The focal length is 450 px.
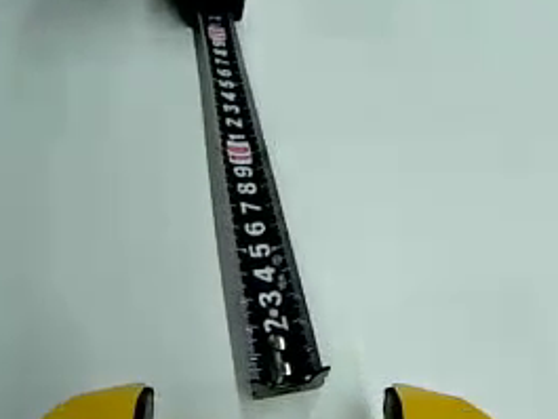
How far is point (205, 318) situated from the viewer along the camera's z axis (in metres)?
0.16

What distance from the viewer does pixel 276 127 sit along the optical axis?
0.716 ft

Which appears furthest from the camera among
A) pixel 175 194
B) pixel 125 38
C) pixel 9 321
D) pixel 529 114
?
pixel 125 38

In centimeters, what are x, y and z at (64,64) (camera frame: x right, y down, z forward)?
(-13.7, -9.0, 24.9)

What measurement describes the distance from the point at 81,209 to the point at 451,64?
0.748 feet

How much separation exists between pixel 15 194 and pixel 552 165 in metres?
0.28

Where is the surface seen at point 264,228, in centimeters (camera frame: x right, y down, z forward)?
(-0.6, 0.7, 17.2)

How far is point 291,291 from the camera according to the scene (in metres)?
0.16

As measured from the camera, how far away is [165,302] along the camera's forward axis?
0.544ft

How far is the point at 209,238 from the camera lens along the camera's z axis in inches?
7.18

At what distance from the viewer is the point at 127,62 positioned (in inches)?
9.79

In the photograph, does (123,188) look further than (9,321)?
Yes

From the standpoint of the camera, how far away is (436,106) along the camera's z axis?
0.23m

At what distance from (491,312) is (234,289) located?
105mm

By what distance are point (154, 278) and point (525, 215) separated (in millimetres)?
171

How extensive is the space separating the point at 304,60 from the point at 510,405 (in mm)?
209

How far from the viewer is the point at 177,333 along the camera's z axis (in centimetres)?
15.9

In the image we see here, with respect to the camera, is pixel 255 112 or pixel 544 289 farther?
pixel 255 112

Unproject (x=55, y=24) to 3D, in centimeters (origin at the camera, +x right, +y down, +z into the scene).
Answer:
(-16.5, -13.4, 27.9)

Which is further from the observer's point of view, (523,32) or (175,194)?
(523,32)

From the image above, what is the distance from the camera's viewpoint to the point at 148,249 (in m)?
0.18

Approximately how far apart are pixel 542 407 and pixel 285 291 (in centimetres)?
11.4

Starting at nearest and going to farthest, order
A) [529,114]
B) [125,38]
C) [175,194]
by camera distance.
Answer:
[175,194]
[529,114]
[125,38]
